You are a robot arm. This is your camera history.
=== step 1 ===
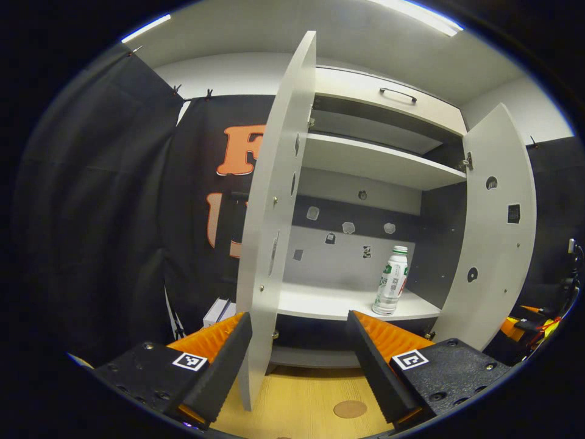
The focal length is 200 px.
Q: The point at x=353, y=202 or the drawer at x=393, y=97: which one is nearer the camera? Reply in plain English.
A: The drawer at x=393, y=97 is the nearer one.
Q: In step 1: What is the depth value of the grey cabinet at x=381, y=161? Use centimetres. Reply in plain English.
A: Approximately 47.9 centimetres.
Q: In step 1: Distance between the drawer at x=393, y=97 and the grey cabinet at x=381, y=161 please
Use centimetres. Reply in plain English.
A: They're about 23.4 centimetres apart.
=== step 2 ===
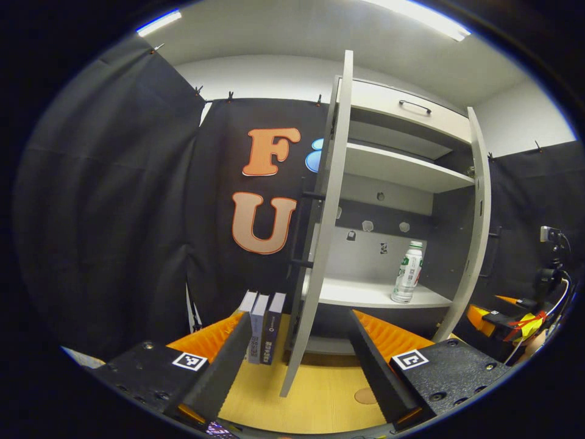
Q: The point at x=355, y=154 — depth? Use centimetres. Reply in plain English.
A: Looks like 51.6 centimetres.
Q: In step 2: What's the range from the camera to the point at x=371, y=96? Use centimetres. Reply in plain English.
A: I'd say 46.2 centimetres.
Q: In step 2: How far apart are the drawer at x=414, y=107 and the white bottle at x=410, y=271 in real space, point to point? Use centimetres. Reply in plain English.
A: It comes to 58.3 centimetres.
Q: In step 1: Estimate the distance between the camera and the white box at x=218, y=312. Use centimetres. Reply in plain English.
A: Roughly 43.8 centimetres.
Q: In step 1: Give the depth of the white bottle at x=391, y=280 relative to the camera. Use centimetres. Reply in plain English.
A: Close to 39.4 centimetres.
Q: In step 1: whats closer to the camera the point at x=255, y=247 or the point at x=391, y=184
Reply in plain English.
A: The point at x=255, y=247 is the nearer one.
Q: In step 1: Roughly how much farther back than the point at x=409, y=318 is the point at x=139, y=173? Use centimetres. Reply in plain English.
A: About 27.5 centimetres.
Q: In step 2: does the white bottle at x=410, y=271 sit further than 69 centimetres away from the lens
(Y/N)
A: N
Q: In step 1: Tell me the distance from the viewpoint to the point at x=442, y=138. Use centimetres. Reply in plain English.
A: I'd say 45.2 centimetres.
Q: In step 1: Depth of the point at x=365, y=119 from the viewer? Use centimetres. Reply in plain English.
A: Depth: 51.0 centimetres.
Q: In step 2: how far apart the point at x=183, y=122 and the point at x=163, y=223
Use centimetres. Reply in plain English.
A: approx 60.2 centimetres
